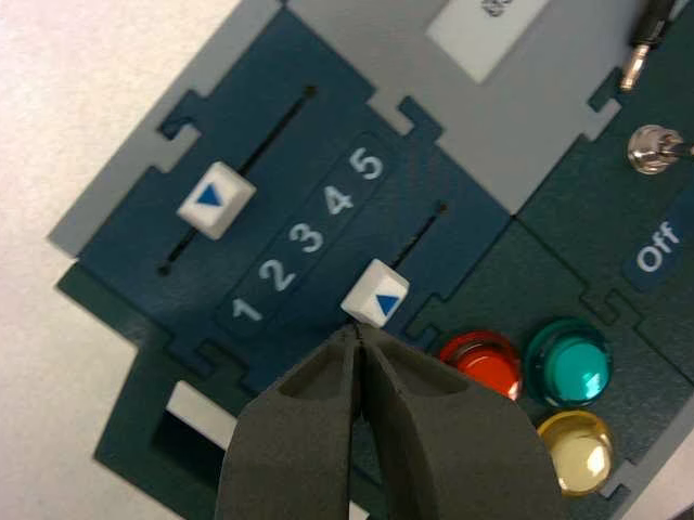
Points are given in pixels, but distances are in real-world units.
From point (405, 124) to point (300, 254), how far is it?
0.05 metres

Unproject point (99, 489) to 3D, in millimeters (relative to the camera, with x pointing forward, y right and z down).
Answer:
(230, -125, 116)

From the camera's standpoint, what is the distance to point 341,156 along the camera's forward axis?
0.486 feet

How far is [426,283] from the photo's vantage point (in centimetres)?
15.7

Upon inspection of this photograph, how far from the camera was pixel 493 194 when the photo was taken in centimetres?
15.9

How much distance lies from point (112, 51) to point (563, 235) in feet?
0.68

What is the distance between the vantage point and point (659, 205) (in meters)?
0.17

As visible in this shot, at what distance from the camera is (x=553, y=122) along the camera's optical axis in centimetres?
16.1

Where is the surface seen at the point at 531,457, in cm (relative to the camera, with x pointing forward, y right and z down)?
(7.1, 2.8, 3.0)

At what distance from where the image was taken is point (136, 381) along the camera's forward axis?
5.63 inches

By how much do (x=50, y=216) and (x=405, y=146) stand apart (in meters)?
0.17

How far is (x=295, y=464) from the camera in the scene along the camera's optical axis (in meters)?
0.07

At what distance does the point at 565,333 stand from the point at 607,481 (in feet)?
0.21

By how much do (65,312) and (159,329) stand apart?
0.11m

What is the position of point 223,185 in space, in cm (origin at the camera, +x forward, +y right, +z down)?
(12.8, -3.4, -2.1)

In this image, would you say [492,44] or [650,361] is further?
[650,361]

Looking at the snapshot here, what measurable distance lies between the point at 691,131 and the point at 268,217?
0.15 metres

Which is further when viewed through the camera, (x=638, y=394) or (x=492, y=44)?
(x=638, y=394)

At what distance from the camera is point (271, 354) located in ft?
0.49

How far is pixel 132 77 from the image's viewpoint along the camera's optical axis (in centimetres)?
21.4
